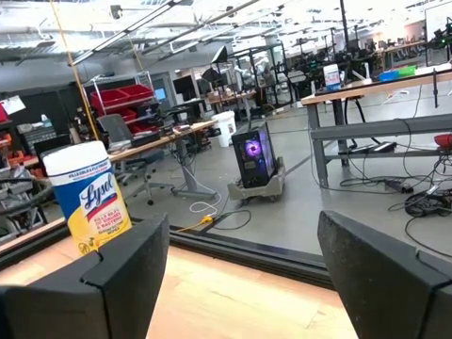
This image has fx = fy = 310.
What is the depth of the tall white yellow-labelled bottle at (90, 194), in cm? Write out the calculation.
True size ≈ 9.8 cm
Endpoints: (60, 205), (117, 186)
Size in the image = √((117 - 60)² + (205 - 186)²) = 60 px
Distance from the camera = focal length · true size / size in the image = 310 · 9.8 / 60 = 50.6 cm
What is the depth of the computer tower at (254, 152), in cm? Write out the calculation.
True size ≈ 48.7 cm
Endpoints: (249, 130), (262, 186)
Size in the image = √((262 - 249)² + (186 - 130)²) = 57 px
Distance from the camera = focal length · true size / size in the image = 310 · 48.7 / 57 = 264.9 cm
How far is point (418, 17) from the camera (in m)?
3.96
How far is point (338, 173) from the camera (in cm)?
281.5
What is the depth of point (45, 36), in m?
4.12
